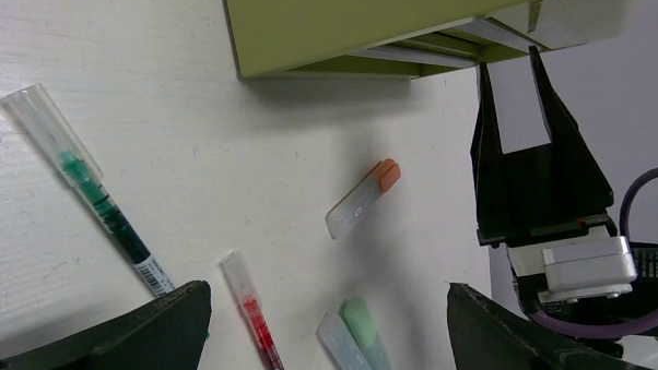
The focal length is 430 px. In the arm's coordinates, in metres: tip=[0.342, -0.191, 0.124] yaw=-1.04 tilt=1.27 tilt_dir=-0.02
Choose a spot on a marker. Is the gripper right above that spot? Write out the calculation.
Marker: pixel (33, 107)
Spot straight below the gripper: (138, 285)
Offset right in the image ≈ -0.050 m
Offset up in the image ≈ 0.070 m
Image right, in the arm's axes = (cos(yaw), sin(yaw)) = (cos(-1.04), sin(-1.04)) = (0.506, -0.862)
Image up, in the arm's axes = (-sin(yaw), cos(yaw)) = (0.862, 0.506)
Move = offset right * image right + offset up * image up = -0.050 * (0.506, -0.862) + 0.070 * (0.862, 0.506) = (0.035, 0.079) m
Target = tip + move = (0.342, -0.191) + (0.035, 0.079) = (0.377, -0.112) m
Distance to move = sqrt(0.035^2 + 0.079^2) = 0.086 m
Lined up (within 0.02 m)? 0.086 >= 0.02, so no
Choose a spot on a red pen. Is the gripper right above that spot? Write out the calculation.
Red pen: pixel (234, 266)
Spot straight below the gripper: (138, 285)
Offset right in the image ≈ 0.059 m
Offset up in the image ≈ 0.009 m
Image right, in the arm's axes = (cos(yaw), sin(yaw)) = (cos(-1.04), sin(-1.04)) = (0.506, -0.862)
Image up, in the arm's axes = (-sin(yaw), cos(yaw)) = (0.862, 0.506)
Move = offset right * image right + offset up * image up = 0.059 * (0.506, -0.862) + 0.009 * (0.862, 0.506) = (0.038, -0.046) m
Target = tip + move = (0.342, -0.191) + (0.038, -0.046) = (0.380, -0.237) m
Distance to move = sqrt(0.038^2 + (-0.046)^2) = 0.060 m
Lined up (within 0.02 m)? 0.060 >= 0.02, so no
